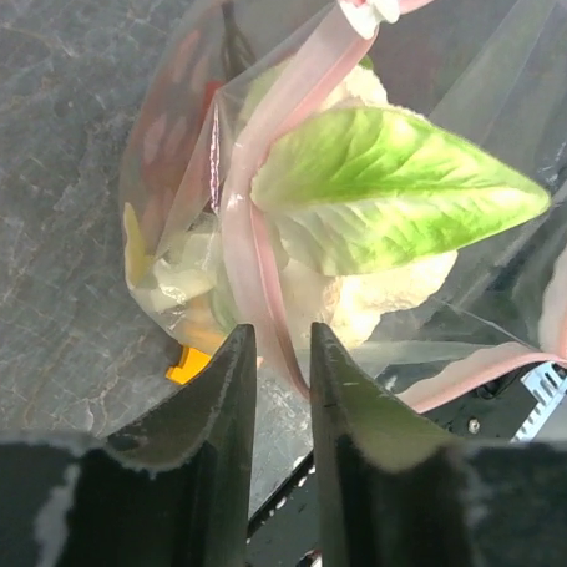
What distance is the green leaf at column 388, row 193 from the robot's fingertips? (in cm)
5.0
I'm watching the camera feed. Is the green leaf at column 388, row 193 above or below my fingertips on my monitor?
above
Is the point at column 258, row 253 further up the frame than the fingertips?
yes
